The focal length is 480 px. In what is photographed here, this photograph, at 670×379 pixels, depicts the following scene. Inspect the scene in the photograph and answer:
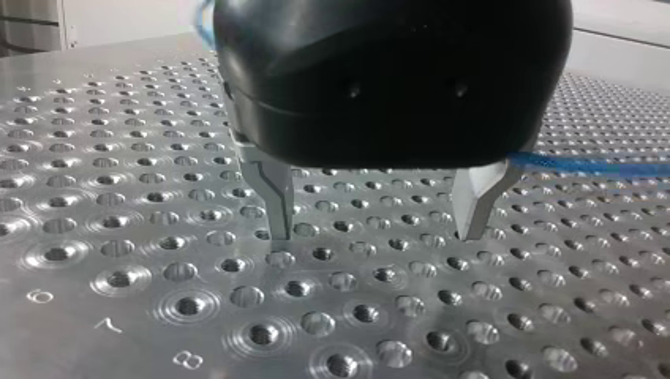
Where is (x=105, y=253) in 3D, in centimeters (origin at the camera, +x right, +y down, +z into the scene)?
(-6.4, 1.3, 13.2)

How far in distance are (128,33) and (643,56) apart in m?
1.301

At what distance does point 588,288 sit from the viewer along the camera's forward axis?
158mm

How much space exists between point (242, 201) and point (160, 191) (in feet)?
0.091

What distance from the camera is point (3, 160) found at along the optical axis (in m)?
0.165

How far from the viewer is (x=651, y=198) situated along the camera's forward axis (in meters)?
0.246

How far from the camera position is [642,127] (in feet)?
1.283

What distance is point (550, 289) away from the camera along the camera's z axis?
0.503ft

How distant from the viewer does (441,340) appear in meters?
0.124

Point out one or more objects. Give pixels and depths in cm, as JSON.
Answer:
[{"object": "grey holed metal desk", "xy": [119, 261], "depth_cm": 12.9}]

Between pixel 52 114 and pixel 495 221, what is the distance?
0.629ft

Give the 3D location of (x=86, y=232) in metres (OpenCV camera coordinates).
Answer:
(-0.073, 0.008, 0.137)

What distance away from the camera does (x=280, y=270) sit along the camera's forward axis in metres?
0.138

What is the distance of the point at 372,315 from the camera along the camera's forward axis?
0.128m

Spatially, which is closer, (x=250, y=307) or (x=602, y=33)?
(x=250, y=307)

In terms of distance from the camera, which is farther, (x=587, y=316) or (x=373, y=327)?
(x=587, y=316)

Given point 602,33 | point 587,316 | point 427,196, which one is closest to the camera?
point 587,316
